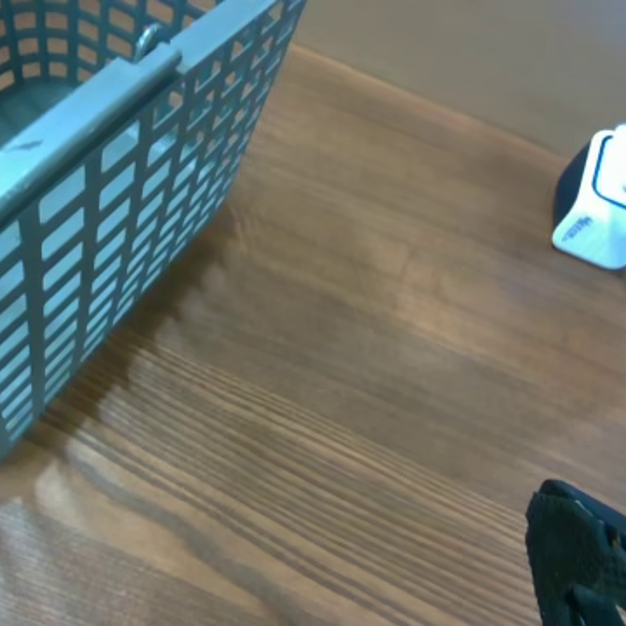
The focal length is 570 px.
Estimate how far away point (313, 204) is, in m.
0.576
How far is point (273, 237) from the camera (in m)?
0.540
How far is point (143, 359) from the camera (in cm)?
44.0
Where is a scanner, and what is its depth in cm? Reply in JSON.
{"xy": [597, 228], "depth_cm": 58.0}
